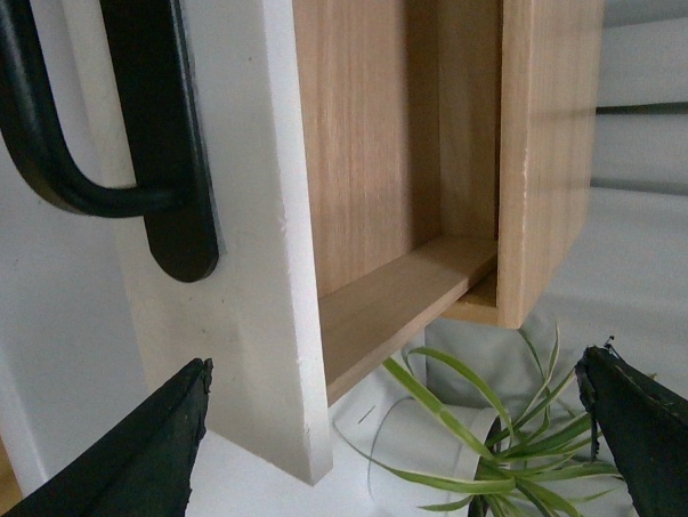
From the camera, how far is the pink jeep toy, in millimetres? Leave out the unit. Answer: not visible
Can you tell if pixel (202,315) is closer to the camera than pixel (674,386)? Answer: yes
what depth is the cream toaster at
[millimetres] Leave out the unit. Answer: no cream toaster in this image
What's the as-the-crow-flies distance from pixel (260,427) to the panel at (250,268), in millimetres? Leave out the unit. Answer: 48
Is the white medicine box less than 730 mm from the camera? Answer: white medicine box not visible
